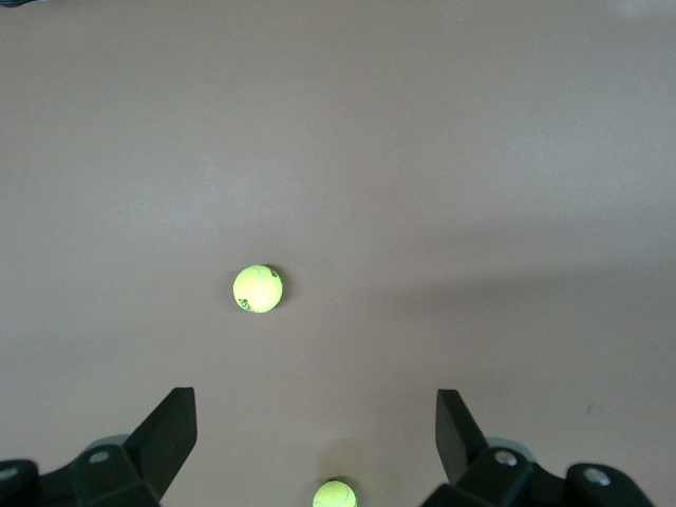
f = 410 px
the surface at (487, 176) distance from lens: 23.5 inches
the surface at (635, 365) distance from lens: 24.6 inches
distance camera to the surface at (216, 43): 22.9 inches
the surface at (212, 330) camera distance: 24.6 inches
